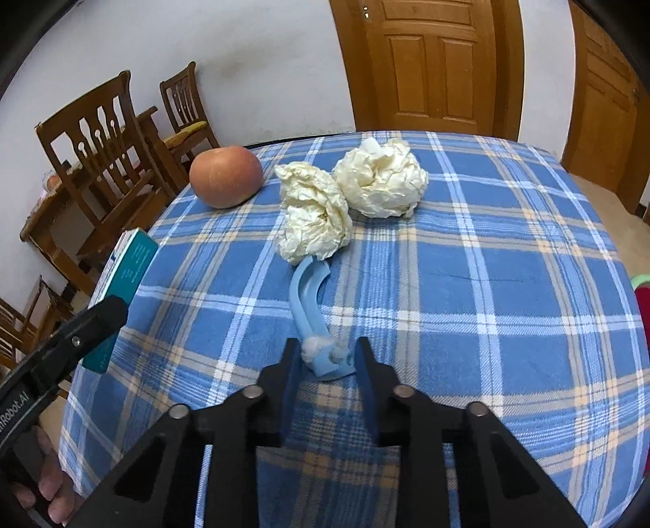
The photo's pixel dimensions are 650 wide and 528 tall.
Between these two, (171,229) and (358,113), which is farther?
(358,113)

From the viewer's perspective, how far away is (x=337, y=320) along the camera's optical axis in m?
0.14

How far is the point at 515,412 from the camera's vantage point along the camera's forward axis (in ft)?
0.28

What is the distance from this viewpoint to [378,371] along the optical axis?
92 millimetres

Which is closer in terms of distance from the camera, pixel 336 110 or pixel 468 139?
pixel 468 139

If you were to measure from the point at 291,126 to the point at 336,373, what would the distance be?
1.64m

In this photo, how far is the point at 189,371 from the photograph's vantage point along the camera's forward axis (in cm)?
14.0

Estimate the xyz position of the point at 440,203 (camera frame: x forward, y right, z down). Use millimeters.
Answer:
(182, 94, -65)

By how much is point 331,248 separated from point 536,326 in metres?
0.14

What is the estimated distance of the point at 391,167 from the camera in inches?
5.78

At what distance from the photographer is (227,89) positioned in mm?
1159

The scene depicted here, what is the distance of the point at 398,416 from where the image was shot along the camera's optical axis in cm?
7.1

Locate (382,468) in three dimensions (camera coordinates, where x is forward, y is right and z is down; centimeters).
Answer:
(9.0, 2.6, 8.6)

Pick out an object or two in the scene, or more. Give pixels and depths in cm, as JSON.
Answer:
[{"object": "held box", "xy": [130, 264], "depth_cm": 10.9}, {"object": "apple", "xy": [226, 177], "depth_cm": 20.7}]

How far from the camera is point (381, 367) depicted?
3.74 inches

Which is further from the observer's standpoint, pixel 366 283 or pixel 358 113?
pixel 358 113

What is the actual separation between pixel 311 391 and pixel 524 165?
0.31m

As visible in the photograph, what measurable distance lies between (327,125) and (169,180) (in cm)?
96.2
